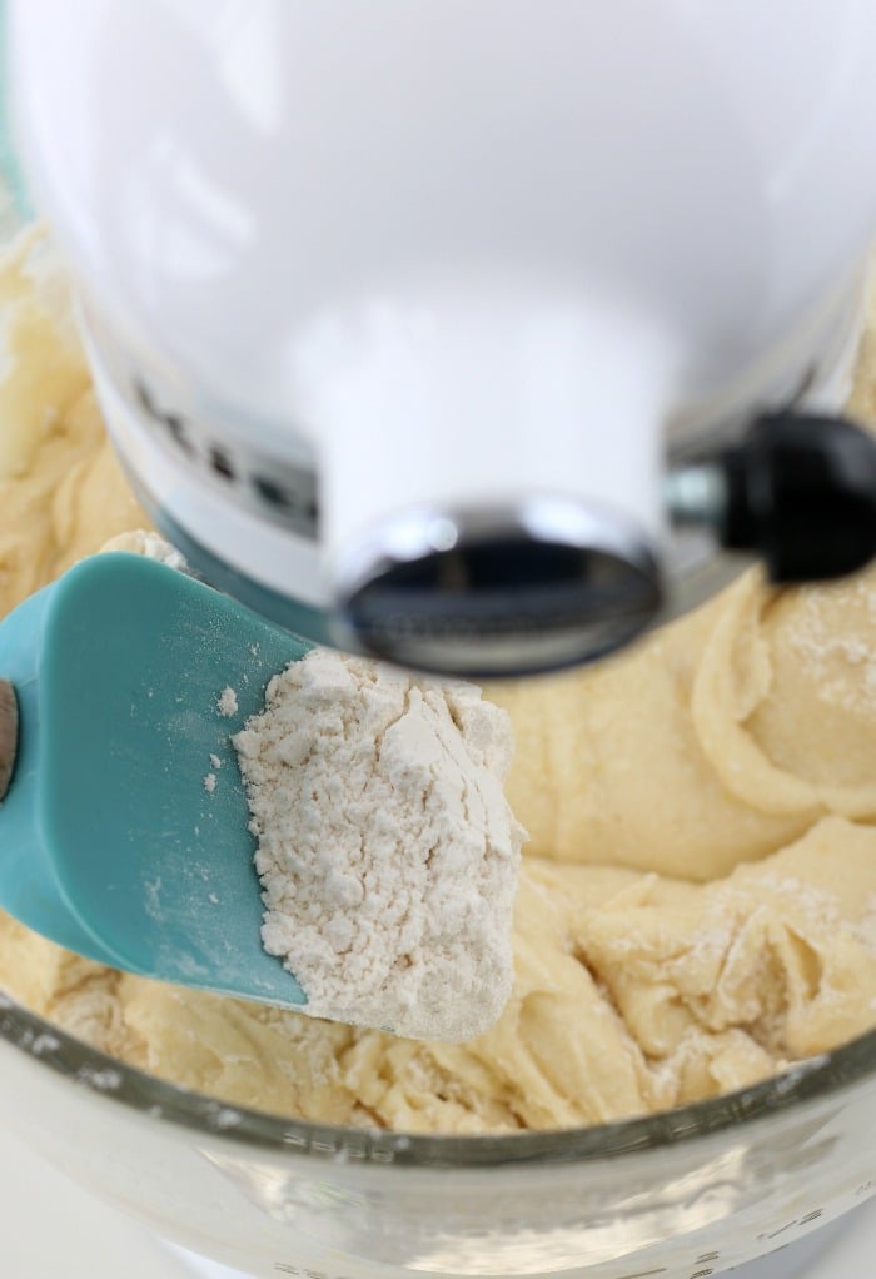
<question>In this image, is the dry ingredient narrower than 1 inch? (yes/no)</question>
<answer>no</answer>
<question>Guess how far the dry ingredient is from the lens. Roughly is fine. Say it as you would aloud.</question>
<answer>fourteen inches</answer>
